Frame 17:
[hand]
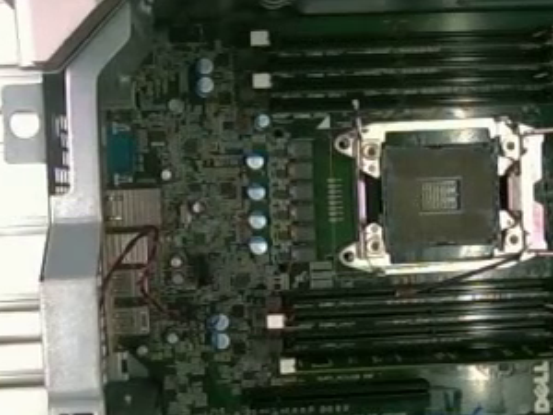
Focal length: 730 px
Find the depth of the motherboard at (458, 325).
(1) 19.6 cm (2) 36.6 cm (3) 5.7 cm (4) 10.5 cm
(2) 36.6 cm
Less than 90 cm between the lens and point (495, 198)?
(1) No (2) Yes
(2) Yes
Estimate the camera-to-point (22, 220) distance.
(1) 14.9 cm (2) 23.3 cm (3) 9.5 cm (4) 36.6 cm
(4) 36.6 cm
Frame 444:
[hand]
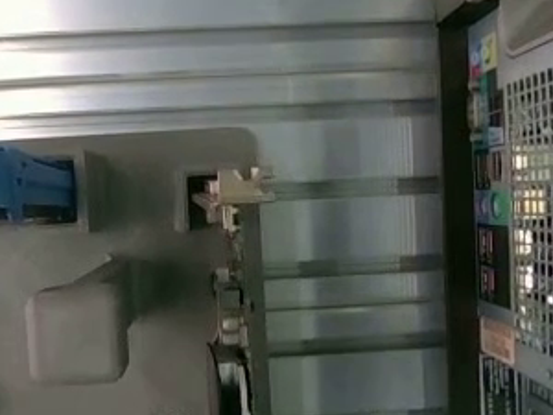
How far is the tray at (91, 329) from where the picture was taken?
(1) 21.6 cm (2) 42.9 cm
(1) 21.6 cm
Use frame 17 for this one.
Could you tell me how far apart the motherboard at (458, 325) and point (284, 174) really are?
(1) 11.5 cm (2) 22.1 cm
(1) 11.5 cm
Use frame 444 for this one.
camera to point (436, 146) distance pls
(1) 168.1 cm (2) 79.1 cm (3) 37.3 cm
(3) 37.3 cm
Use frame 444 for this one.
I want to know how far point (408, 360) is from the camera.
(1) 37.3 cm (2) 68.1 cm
(1) 37.3 cm
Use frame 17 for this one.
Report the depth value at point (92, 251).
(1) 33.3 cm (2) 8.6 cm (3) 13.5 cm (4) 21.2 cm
(4) 21.2 cm
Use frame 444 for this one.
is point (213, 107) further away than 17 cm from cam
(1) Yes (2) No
(1) Yes
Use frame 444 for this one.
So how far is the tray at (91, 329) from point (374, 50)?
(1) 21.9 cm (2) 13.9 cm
(1) 21.9 cm
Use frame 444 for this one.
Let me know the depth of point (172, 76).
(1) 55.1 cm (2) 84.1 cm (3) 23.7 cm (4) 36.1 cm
(4) 36.1 cm
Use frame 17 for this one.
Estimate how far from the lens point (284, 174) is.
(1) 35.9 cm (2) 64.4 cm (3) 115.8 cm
(1) 35.9 cm
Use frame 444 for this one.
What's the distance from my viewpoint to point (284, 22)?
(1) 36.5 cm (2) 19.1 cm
(1) 36.5 cm
